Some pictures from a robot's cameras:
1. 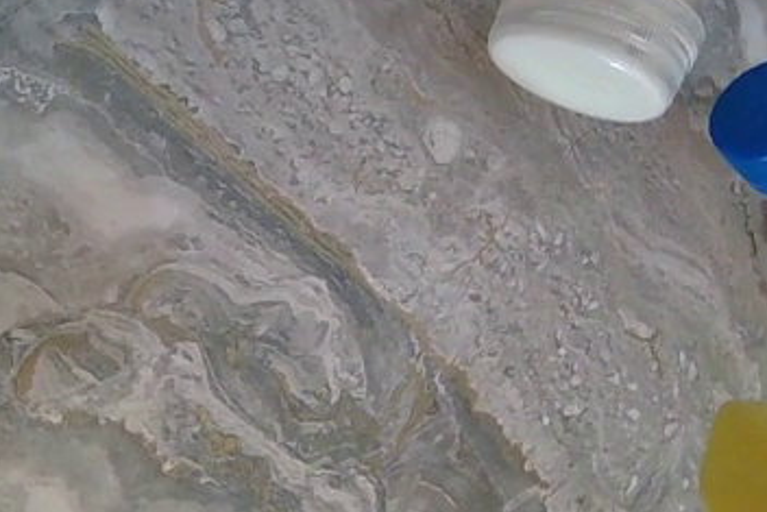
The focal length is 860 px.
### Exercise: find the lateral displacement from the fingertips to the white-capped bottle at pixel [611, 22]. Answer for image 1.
Right by 0.063 meters.

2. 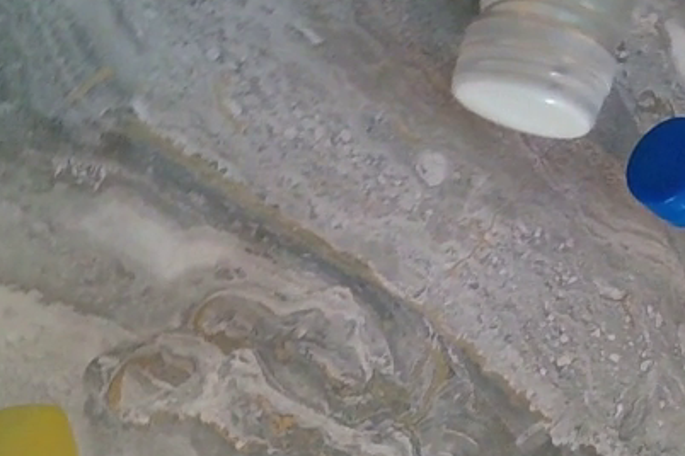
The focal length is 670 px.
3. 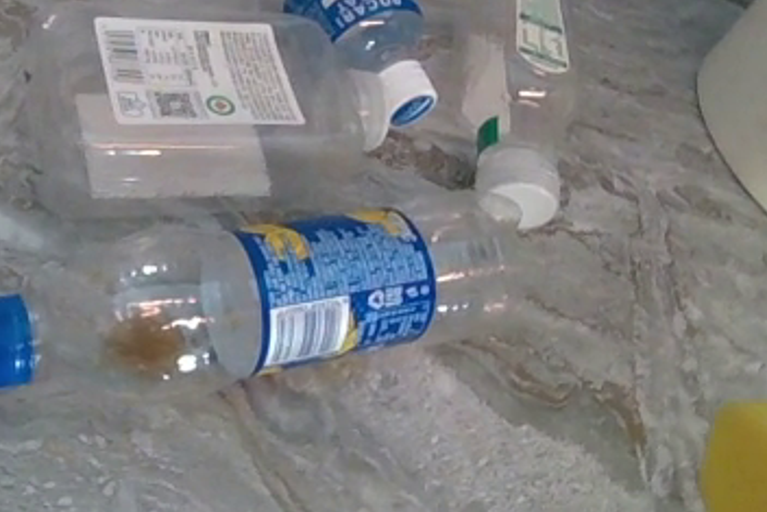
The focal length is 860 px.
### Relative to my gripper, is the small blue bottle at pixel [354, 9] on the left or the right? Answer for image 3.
Right.

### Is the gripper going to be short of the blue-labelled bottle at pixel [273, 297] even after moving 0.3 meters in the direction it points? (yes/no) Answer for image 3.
No.

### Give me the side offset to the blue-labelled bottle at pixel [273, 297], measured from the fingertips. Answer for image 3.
Left by 0.003 meters.

